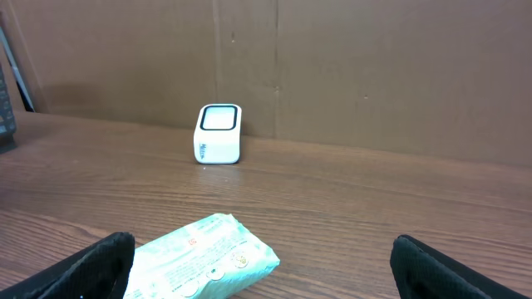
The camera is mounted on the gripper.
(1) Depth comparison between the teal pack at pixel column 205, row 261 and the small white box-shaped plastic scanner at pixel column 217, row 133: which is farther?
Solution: the small white box-shaped plastic scanner
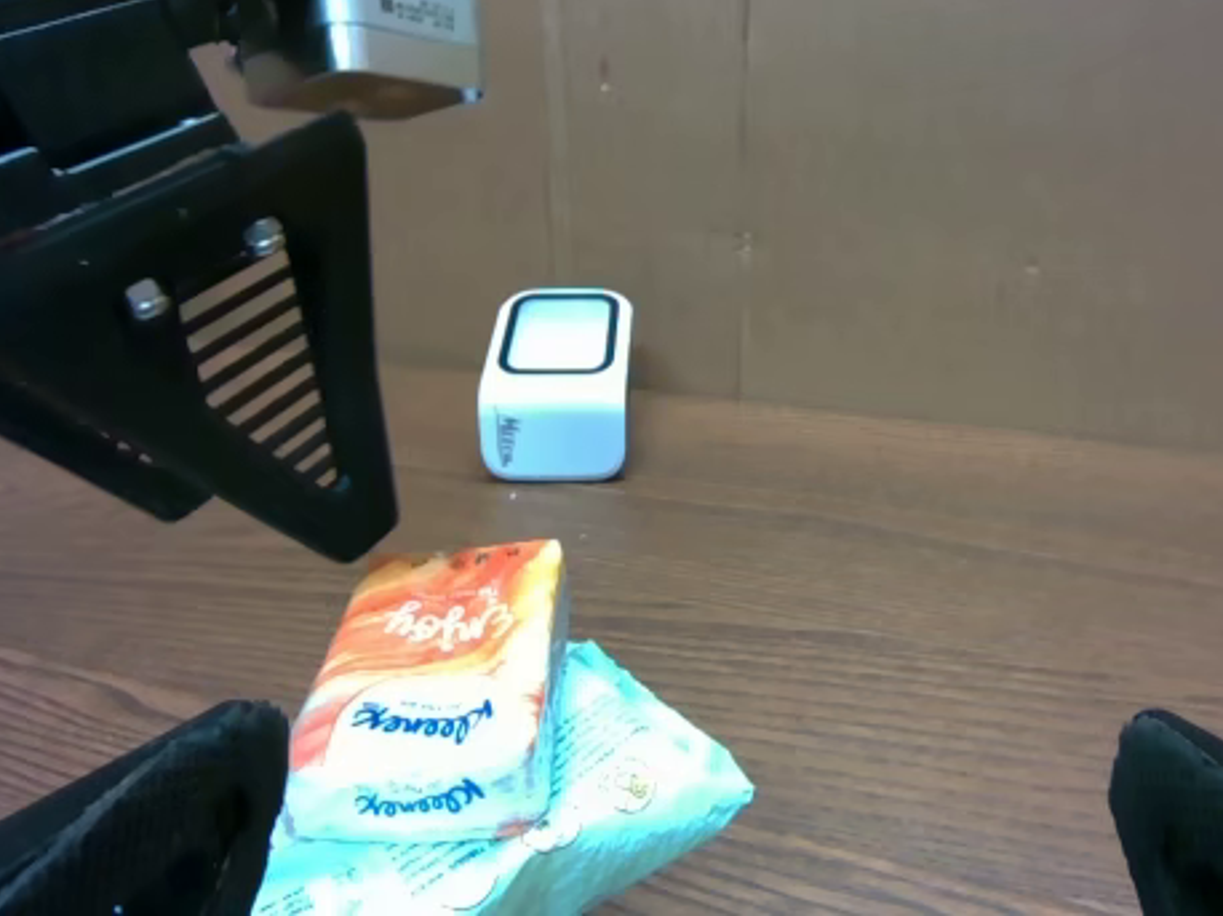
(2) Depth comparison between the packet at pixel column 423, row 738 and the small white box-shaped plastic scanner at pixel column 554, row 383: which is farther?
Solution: the small white box-shaped plastic scanner
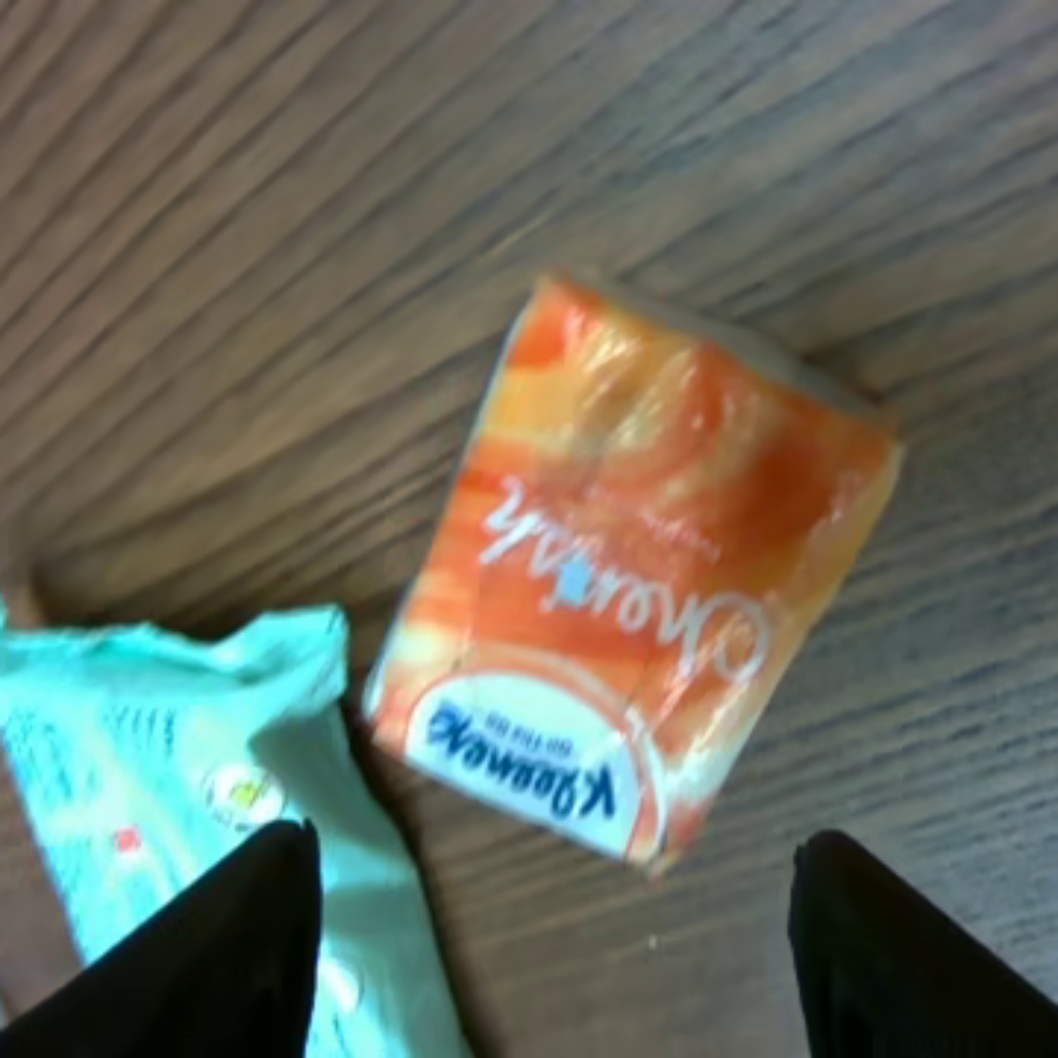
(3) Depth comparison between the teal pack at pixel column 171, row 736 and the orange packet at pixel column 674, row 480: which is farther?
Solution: the teal pack
